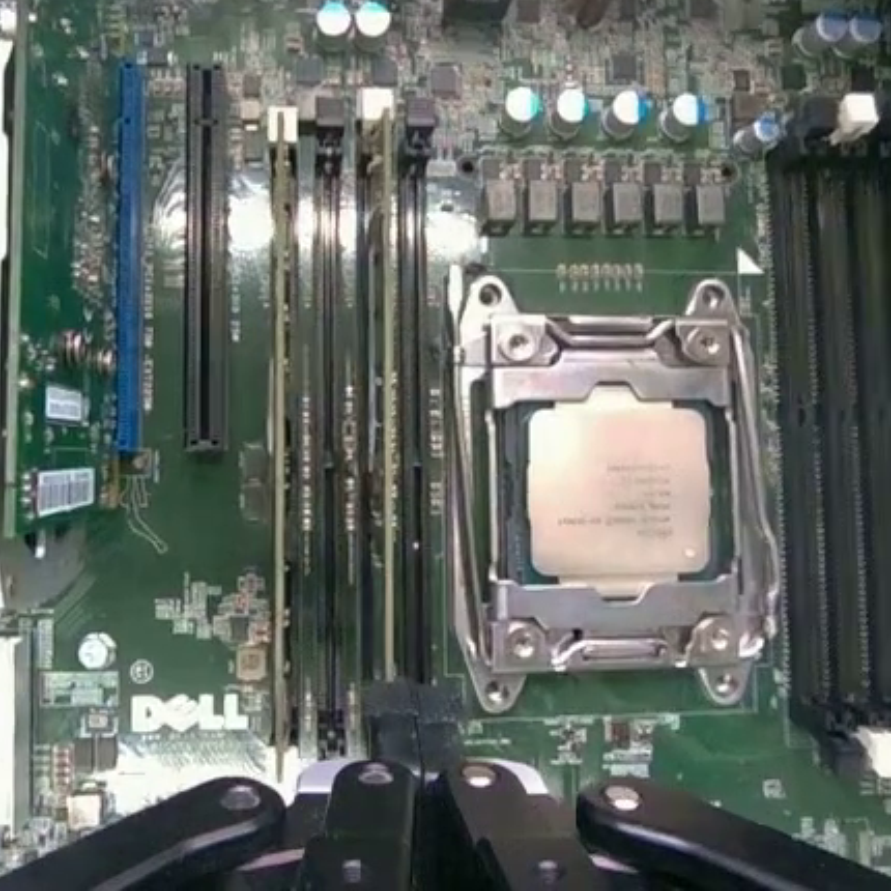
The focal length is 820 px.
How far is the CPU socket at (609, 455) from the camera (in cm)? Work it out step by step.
Physical size ≈ 8.2 cm
Endpoints: (606, 318), (615, 668)
Size in pixels = √((615 - 606)² + (668 - 318)²) = 350 px
Depth = focal length · physical size / size in pixels = 820 · 8.2 / 350 = 19.2 cm
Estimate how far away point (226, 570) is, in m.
0.19
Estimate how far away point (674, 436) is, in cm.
19.3
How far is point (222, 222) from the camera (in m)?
0.19
